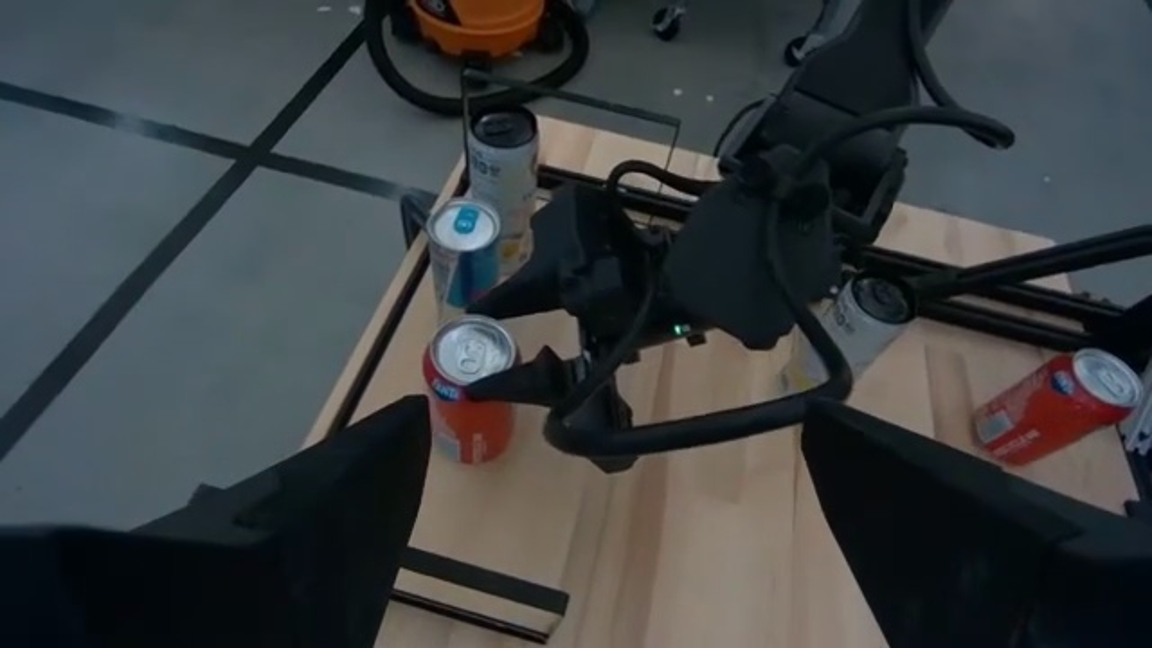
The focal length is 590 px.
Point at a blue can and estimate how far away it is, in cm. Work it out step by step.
Location: (465, 243)
Edges: (431, 261), (498, 251)
Size in pixels = √((498 - 431)² + (261 - 251)²) = 68 px
Real size ≈ 5.0 cm
Distance from the camera = focal length · real size / size in pixels = 590 · 5.0 / 68 = 43.4 cm
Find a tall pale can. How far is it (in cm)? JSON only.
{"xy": [501, 161], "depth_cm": 44.9}
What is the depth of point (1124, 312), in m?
0.615
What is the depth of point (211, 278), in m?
1.530
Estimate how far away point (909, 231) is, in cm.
73.0
